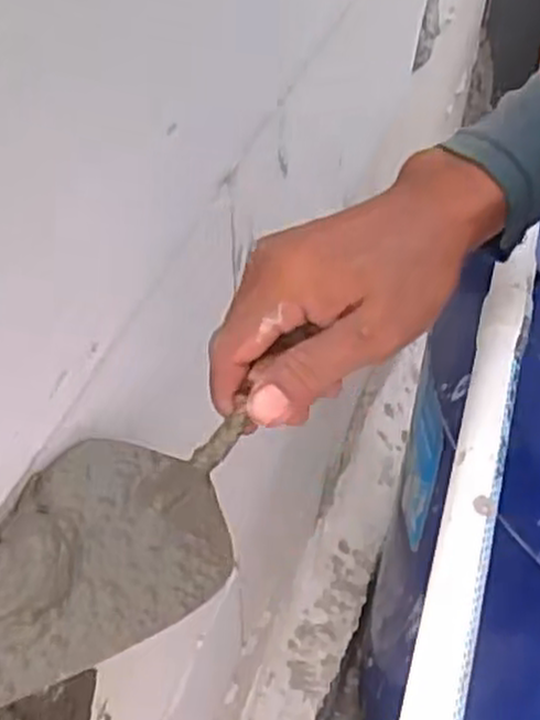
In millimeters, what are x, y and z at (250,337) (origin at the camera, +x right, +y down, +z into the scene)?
(-8, -8, 372)

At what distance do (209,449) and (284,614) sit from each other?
2.593 ft

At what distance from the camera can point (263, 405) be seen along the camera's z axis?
1.220ft

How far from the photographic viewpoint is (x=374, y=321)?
0.36 meters

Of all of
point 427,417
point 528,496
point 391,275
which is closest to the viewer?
point 391,275

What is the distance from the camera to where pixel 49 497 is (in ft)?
1.15

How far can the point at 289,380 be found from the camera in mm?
368

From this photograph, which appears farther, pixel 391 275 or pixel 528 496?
pixel 528 496

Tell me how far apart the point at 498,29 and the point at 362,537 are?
2.979 feet

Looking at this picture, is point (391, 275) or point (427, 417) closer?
point (391, 275)

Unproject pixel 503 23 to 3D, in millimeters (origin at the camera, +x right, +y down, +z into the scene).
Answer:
(401, -562, 1509)

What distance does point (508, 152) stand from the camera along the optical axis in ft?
1.25

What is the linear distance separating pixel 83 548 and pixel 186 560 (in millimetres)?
47

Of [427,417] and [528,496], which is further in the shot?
[427,417]

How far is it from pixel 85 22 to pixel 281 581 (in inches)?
35.64

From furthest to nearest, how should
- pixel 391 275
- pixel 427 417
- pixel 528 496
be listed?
pixel 427 417 > pixel 528 496 > pixel 391 275

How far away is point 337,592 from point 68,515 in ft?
2.96

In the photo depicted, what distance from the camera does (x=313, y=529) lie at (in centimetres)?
117.6

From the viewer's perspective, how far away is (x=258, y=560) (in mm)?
1099

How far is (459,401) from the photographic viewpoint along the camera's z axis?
665 mm

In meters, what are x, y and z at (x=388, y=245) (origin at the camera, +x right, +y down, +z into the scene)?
(0.052, -0.048, 0.370)

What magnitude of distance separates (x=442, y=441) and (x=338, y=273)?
14.55 inches

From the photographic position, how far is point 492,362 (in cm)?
46.8
